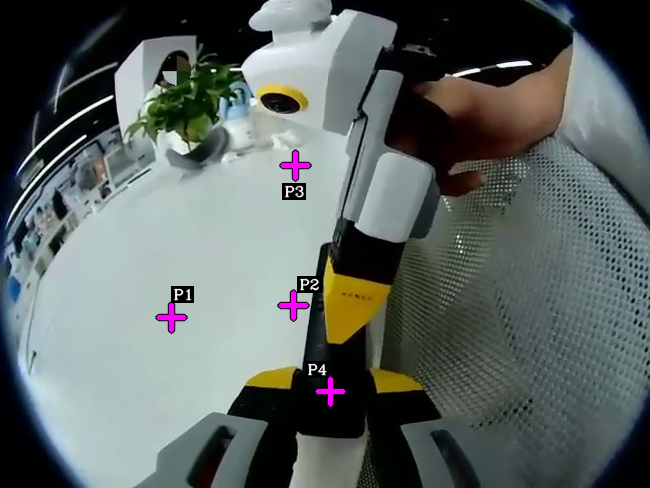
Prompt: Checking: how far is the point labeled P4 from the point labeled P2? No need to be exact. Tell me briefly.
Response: They're about 81 mm apart.

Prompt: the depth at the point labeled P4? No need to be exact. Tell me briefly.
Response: That's 92 mm.

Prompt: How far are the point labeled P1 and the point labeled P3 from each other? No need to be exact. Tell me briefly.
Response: Around 330 mm.

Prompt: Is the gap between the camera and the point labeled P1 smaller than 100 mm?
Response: no

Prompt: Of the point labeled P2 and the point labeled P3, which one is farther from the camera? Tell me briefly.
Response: Probably the point labeled P3.

